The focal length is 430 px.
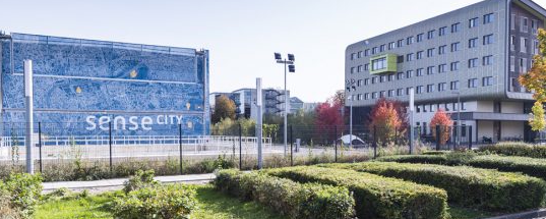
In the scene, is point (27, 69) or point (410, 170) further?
point (27, 69)

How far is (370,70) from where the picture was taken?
64.5 m

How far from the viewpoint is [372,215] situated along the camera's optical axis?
7.90m

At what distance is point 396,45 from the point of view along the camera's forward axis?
202 ft

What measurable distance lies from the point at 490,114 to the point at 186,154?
41.0 metres

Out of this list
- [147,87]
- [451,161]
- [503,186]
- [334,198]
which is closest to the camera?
[334,198]

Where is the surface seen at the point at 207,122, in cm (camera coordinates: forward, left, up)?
(4586, 685, -142)

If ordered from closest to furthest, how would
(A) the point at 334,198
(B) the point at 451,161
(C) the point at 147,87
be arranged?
(A) the point at 334,198 < (B) the point at 451,161 < (C) the point at 147,87

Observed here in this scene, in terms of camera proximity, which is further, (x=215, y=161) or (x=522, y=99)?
(x=522, y=99)

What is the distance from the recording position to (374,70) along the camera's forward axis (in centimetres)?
6311

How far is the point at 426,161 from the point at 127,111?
33862 millimetres

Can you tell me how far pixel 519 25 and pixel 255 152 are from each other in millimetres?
40082

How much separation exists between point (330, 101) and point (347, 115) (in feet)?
26.4

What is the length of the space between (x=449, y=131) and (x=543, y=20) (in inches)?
933

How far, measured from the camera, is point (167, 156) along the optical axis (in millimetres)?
18548

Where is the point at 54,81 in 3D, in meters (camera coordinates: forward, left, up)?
(39.73, 19.50, 2.43)

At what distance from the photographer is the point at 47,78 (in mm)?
39491

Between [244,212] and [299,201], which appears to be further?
[244,212]

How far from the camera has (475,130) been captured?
50.0 metres

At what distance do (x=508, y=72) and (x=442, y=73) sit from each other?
8.93 meters

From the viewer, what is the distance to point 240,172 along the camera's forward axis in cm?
1157

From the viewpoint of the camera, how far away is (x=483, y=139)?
1948 inches

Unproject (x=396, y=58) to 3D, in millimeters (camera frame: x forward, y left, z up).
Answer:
(60605, -17846, 7357)
